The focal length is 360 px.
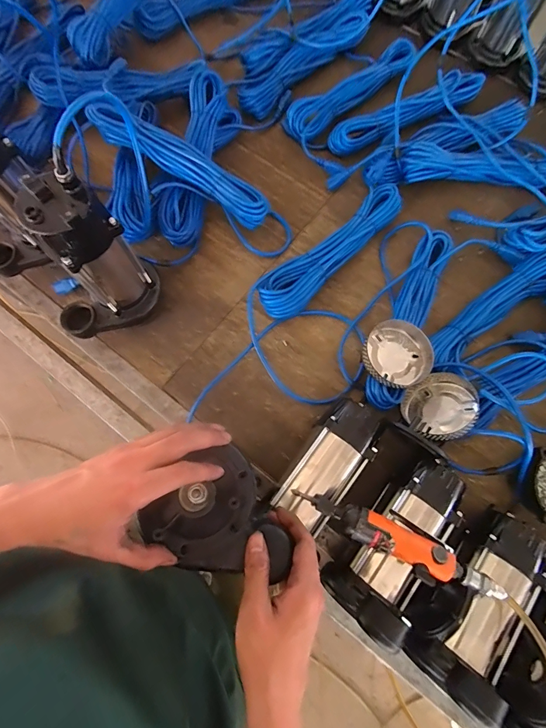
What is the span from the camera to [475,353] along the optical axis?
642mm

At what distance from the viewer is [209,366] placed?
638mm

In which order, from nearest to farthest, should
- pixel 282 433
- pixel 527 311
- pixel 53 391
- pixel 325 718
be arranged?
1. pixel 282 433
2. pixel 527 311
3. pixel 325 718
4. pixel 53 391

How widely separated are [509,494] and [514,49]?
3.102 ft

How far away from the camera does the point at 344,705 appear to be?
1.191 m

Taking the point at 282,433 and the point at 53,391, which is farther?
the point at 53,391

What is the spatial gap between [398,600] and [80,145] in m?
0.912

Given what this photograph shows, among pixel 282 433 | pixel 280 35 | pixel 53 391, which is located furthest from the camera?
pixel 53 391

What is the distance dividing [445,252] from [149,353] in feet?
1.876

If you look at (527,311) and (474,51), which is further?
(474,51)

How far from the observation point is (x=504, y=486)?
1.874 feet

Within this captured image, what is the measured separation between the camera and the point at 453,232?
0.718 m

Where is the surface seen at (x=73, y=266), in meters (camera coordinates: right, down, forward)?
(-0.249, -0.122, 0.446)

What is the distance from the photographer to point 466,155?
702 millimetres

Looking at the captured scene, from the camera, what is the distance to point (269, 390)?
62.0cm

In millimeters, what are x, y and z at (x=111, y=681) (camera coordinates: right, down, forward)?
(-122, 239, 268)

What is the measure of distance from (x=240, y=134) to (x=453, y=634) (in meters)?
0.922

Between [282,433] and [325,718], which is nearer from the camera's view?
[282,433]

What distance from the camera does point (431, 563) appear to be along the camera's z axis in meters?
0.434

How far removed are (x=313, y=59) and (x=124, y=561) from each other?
1.019 metres

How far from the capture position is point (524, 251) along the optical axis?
0.657m

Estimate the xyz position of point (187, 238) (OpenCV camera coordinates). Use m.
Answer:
(-0.162, -0.238, 0.677)

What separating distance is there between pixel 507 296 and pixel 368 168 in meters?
0.355
